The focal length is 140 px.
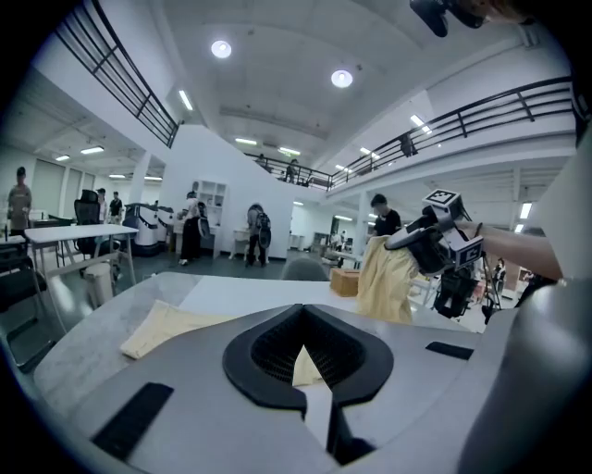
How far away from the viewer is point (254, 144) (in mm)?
7177

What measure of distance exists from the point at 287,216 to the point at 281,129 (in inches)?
208.63

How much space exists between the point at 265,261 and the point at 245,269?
2.408 feet

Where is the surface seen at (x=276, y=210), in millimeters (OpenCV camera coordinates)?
(-717, -746, 4011)

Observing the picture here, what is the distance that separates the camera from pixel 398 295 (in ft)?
0.75

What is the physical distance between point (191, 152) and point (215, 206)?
6.009ft

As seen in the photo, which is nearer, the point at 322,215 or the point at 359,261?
the point at 359,261

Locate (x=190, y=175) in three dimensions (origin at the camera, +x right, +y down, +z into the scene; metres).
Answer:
(-3.016, -1.658, 3.064)

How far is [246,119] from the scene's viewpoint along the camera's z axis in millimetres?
5479

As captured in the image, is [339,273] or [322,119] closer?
[339,273]

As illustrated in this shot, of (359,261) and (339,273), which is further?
(359,261)

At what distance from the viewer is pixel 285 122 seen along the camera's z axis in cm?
560.3

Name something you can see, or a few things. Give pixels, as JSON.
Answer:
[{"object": "flat legs", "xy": [163, 324]}]

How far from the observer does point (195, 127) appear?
2.94 meters

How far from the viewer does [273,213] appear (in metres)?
3.98

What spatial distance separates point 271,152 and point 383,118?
20.753ft

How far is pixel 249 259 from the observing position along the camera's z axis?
10.882 ft

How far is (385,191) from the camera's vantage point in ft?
10.87
